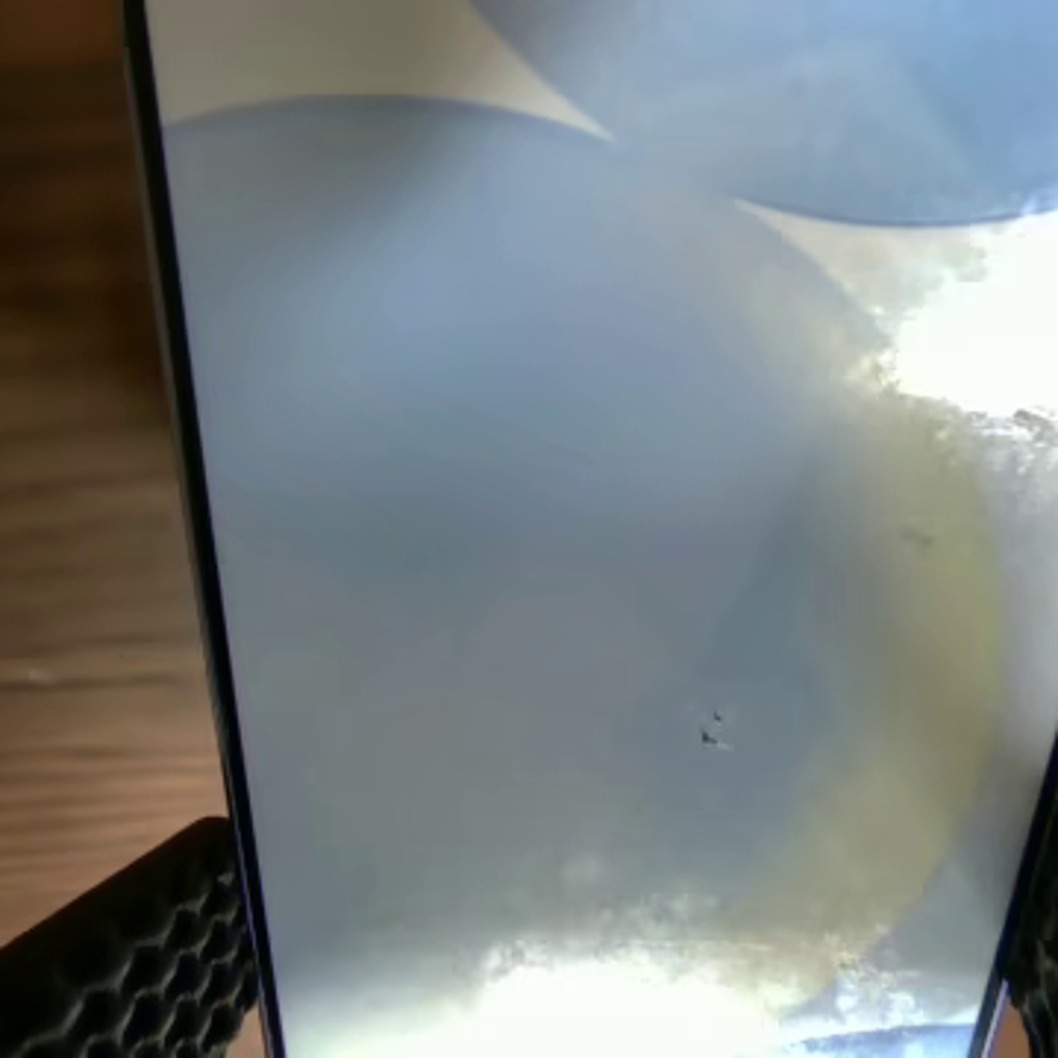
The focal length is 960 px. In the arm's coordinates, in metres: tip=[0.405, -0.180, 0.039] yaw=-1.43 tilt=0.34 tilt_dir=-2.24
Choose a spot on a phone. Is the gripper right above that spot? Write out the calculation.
Phone: at (683, 295)
Spot straight below the gripper: (586, 868)
Error right in the image: about 0.008 m
Error up in the image: about 0.058 m
Image right, in the arm's axes = (cos(yaw), sin(yaw)) = (cos(-1.43), sin(-1.43)) = (0.140, -0.990)
Image up, in the arm's axes = (-sin(yaw), cos(yaw)) = (0.990, 0.140)
Move = error right * image right + error up * image up = 0.008 * (0.140, -0.990) + 0.058 * (0.990, 0.140) = (0.059, 0.000) m
Target = tip + move = (0.405, -0.180) + (0.059, 0.000) = (0.464, -0.180) m
Length of the move = sqrt(0.059^2 + 0.000^2) = 0.059 m
Lined up (within 0.02 m)? 0.059 >= 0.02, so no
